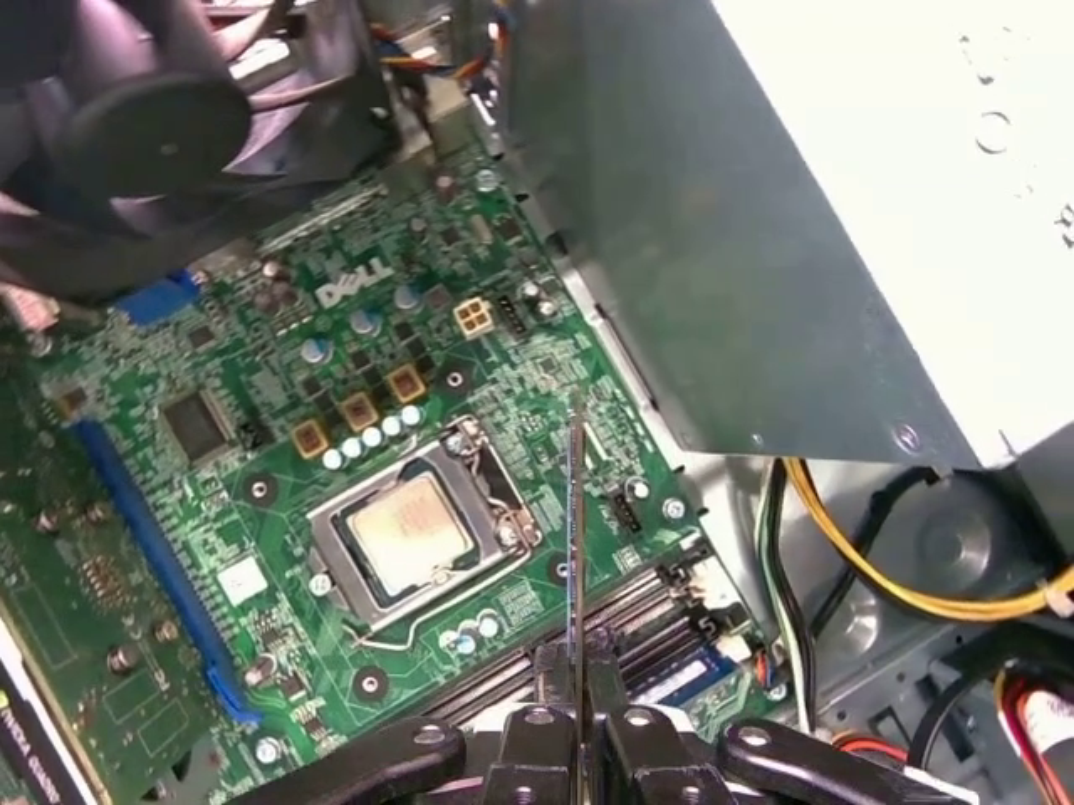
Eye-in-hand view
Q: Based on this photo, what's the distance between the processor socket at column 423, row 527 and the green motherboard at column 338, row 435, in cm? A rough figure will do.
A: 4 cm.
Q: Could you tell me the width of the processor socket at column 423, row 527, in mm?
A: 46 mm.
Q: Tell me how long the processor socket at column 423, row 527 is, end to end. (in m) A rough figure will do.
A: 0.07 m.
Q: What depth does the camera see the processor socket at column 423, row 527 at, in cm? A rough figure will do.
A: 22 cm.
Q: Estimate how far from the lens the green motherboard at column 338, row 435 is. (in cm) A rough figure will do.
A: 23 cm.
